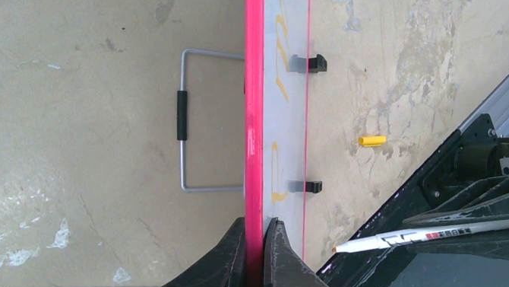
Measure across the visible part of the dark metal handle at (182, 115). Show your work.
True span ≈ 5.2 cm
Edge pixels: (182, 90), (182, 140)
Span in pixels = 140 - 90 = 50 px
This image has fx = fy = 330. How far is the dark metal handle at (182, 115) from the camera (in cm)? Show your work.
Distance = focal length · true span / span in pixels = 330 · 5.2 / 50 = 34.3 cm
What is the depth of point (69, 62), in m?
0.299
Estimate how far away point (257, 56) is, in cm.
10.5
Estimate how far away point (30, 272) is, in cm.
30.3
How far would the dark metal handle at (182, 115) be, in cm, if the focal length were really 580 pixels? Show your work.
Distance = focal length · true span / span in pixels = 580 · 5.2 / 50 = 60.3 cm
